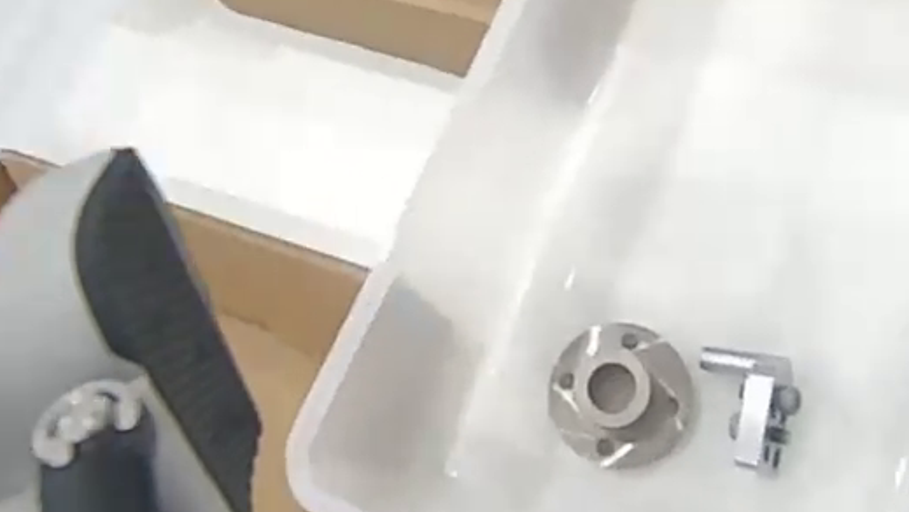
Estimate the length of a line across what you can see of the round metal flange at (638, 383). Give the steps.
Physical span ≈ 5.4 cm
Endpoints: (562, 434), (680, 356)
Span in pixels = √((680 - 562)² + (434 - 356)²) = 141 px
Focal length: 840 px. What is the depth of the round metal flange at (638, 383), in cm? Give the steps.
Depth = focal length × physical span / span in pixels = 840 × 5.4 / 141 = 32.2 cm
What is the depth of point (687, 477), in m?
0.310
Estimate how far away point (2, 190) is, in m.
0.379
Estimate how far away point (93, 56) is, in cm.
45.3
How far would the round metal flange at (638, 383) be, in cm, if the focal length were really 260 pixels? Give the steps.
Depth = focal length × physical span / span in pixels = 260 × 5.4 / 141 = 10.0 cm
